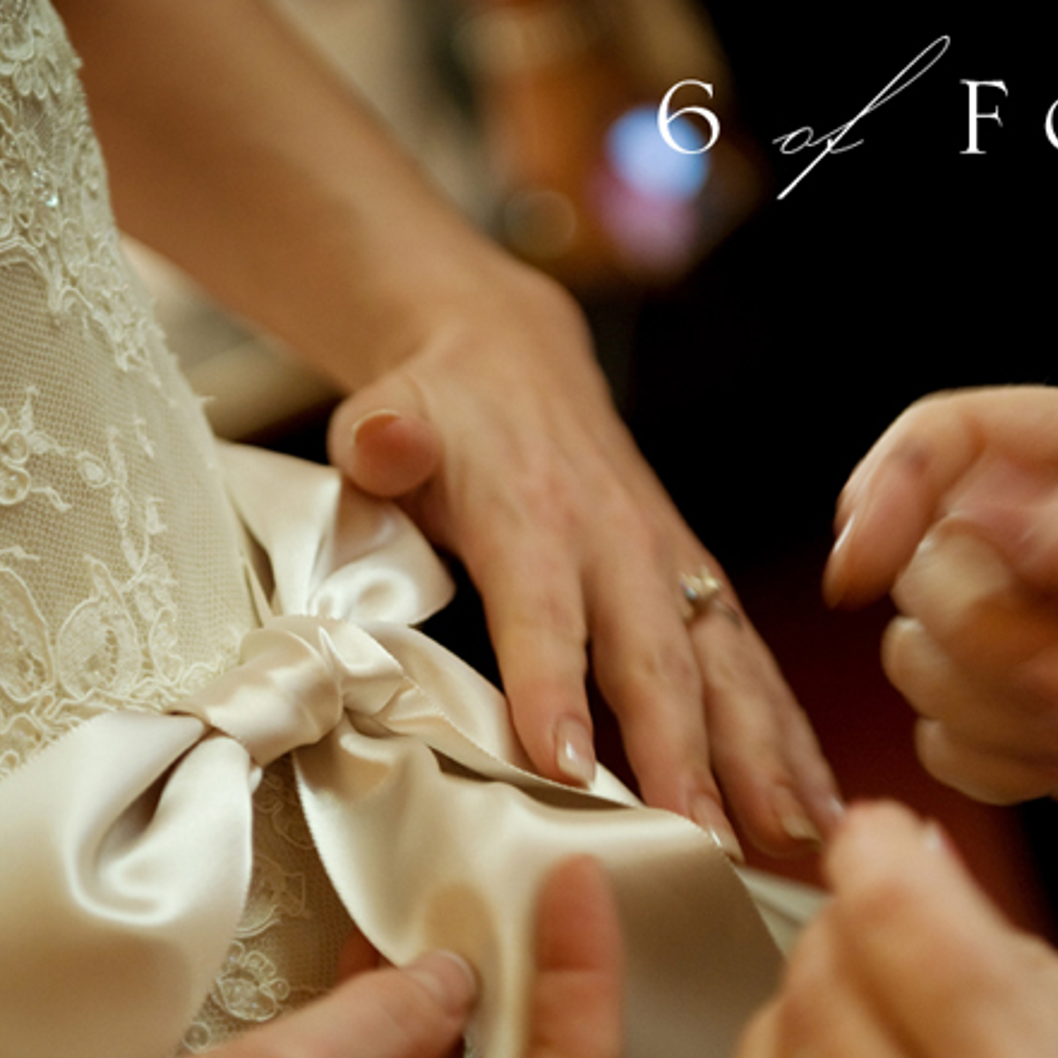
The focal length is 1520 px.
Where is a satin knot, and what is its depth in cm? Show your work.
Location: (296, 684)
Endpoints: (176, 711), (392, 656)
Size in pixels = sqrt((392 - 176)^2 + (711 - 656)^2) = 223 px
Actual size ≈ 6.5 cm
Distance = focal length * actual size / size in pixels = 1520 * 6.5 / 223 = 44.3 cm
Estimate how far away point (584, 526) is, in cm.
57.1
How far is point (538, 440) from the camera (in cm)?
58.8
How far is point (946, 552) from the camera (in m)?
0.442
